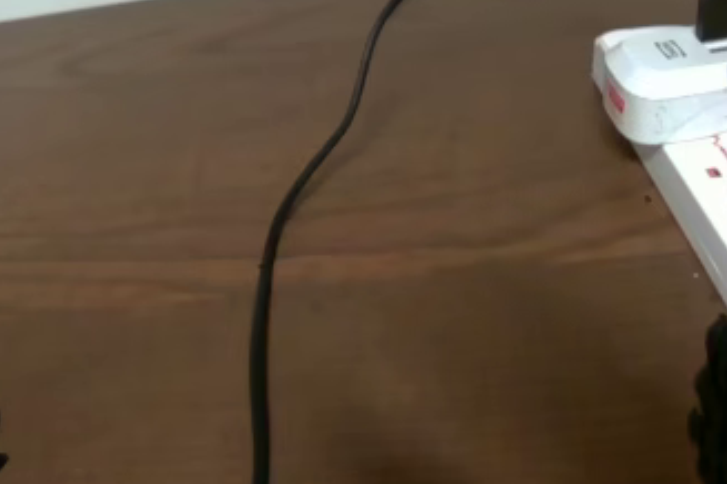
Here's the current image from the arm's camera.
Q1. gripper pushed 90 mm where it points... still short of the white adapter near (683, 87)?
A1. yep

Q2. Align with the white adapter near (683, 87): left or right?
A2. right

